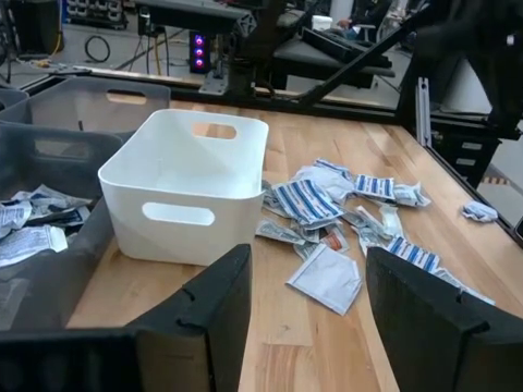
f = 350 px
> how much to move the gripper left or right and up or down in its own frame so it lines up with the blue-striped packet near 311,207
Right 2.4 cm, then down 9.7 cm.
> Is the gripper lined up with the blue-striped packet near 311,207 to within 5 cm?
Nope.
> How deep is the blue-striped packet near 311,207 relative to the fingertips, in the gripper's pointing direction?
29.8 cm.
